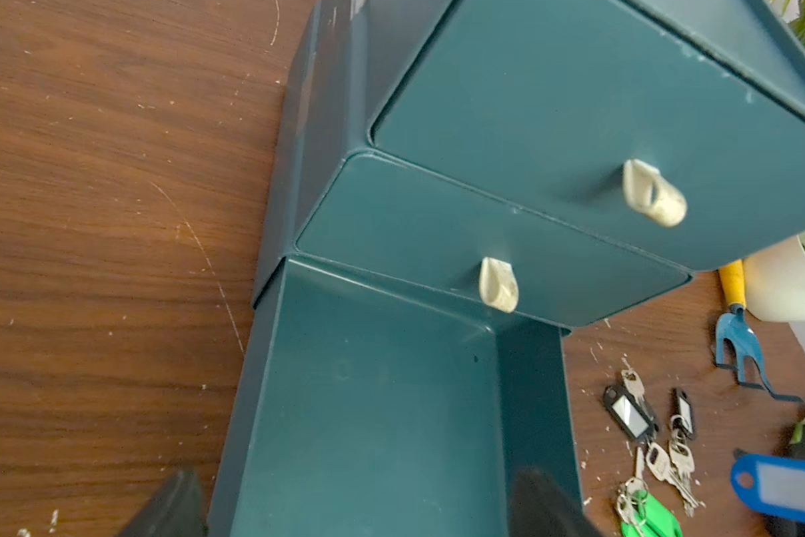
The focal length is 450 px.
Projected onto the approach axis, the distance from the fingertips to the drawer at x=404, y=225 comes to 4.3 inches.
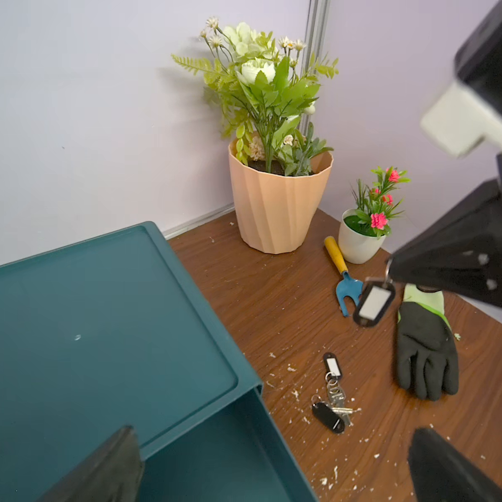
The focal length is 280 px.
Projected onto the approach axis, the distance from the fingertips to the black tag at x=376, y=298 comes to 5.1 inches.
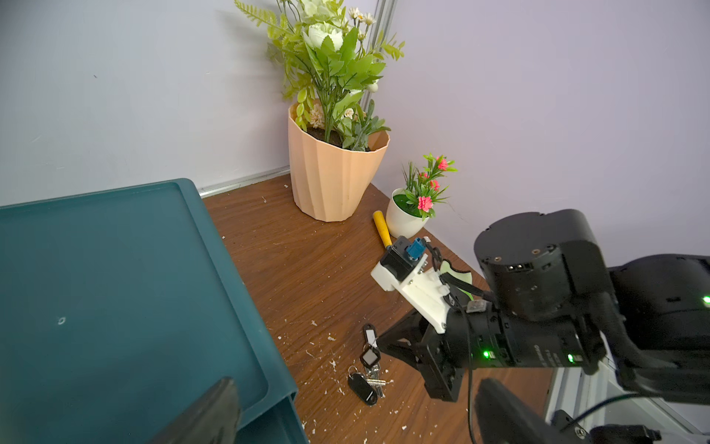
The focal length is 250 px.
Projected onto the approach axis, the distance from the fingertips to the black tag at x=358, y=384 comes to 6.9 inches.
